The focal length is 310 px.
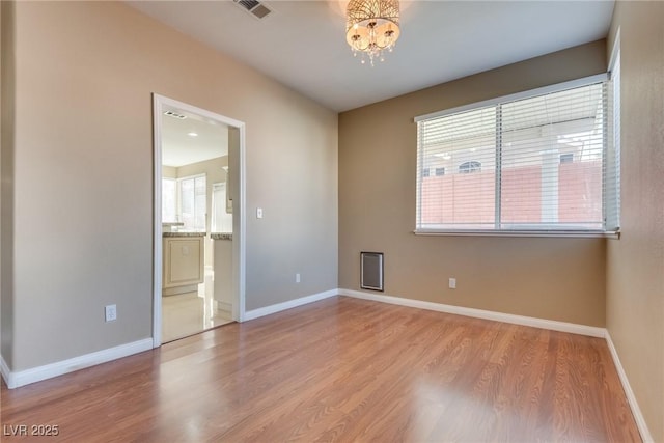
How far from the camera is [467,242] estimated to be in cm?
364

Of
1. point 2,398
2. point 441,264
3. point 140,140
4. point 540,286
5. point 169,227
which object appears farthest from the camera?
point 169,227

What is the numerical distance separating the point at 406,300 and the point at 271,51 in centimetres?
332

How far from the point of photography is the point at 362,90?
4000mm

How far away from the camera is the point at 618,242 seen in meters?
2.31

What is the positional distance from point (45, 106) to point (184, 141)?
397 centimetres

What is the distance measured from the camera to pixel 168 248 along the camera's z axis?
15.2 feet

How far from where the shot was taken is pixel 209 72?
3086 millimetres

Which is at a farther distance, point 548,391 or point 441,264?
point 441,264

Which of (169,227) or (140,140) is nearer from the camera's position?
(140,140)

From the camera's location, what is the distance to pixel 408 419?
166 centimetres

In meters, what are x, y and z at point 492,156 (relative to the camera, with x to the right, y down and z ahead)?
(1.81, -0.74, 3.51)

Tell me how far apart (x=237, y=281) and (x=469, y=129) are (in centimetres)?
319

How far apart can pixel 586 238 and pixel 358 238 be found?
103 inches

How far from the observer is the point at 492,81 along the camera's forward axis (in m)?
3.47

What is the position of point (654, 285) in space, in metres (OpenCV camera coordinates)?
(1.46, 0.29, 1.42)

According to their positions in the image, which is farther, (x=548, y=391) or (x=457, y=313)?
(x=457, y=313)

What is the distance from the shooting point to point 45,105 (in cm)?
211

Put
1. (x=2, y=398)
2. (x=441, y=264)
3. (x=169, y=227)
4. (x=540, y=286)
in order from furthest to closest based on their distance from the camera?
(x=169, y=227) > (x=441, y=264) > (x=540, y=286) > (x=2, y=398)

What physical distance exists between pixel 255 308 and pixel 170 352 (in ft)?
3.60

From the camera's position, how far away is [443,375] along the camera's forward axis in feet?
7.11

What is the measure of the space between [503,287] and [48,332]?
13.1 feet

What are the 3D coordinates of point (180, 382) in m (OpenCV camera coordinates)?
(-1.00, 1.06, 2.06)
